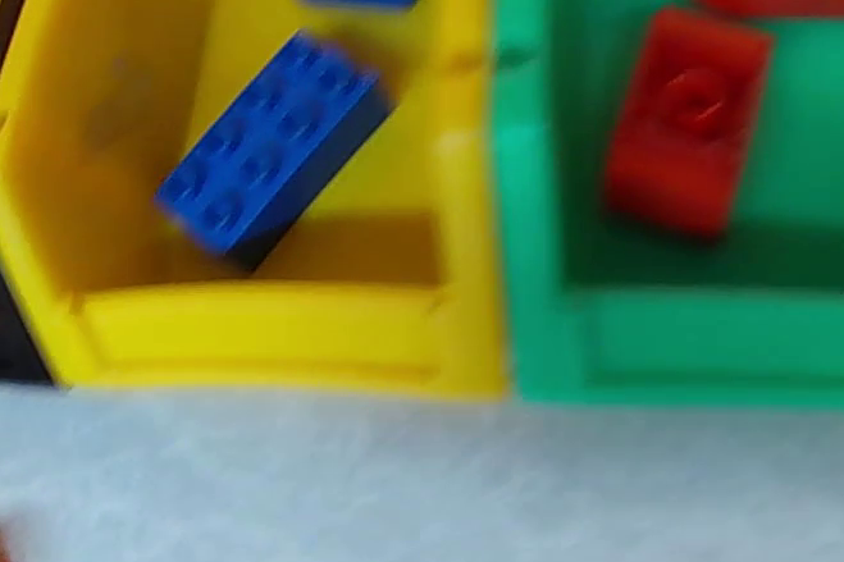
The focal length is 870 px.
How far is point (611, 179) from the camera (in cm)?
19.9
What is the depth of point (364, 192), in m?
0.237
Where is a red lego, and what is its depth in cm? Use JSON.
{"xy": [678, 151], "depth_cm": 19.0}
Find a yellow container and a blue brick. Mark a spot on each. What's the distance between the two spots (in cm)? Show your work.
Yellow container: at (159, 0), depth ≈ 23.5 cm
Blue brick: at (284, 137), depth ≈ 22.3 cm
Offset in the image plane ≈ 6.5 cm
Depth offset = 23.5 − 22.3 = 1.2 cm
Straight-line distance = √(offset in the image plane² + depth offset²) = √(6.5² + 1.2²) = 6.6 cm
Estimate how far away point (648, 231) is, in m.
0.213
